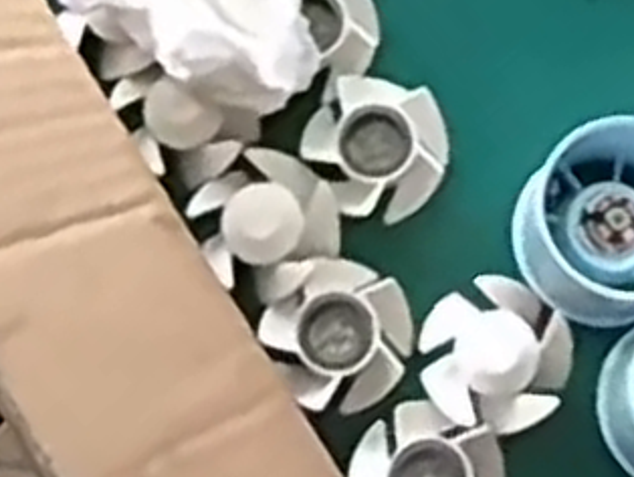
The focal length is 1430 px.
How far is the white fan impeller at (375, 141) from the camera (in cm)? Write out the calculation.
Endpoints: (299, 150), (449, 150)
Physical size ≈ 4.6 cm
Size in pixels = 449 - 299 = 150 px
Depth = focal length · physical size / size in pixels = 1430 · 4.6 / 150 = 43.9 cm
